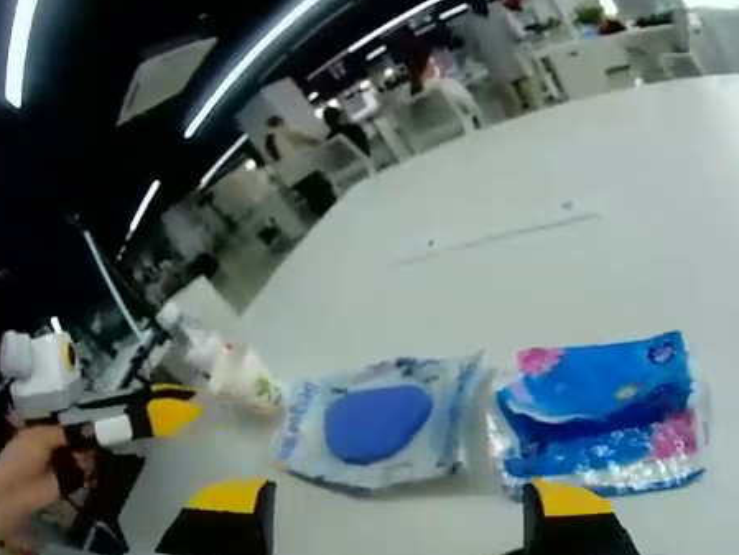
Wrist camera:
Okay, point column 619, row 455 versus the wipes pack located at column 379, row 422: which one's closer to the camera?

Point column 619, row 455.

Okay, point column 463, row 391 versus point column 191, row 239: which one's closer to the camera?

Point column 463, row 391.

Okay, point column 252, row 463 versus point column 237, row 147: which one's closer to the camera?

Point column 252, row 463.

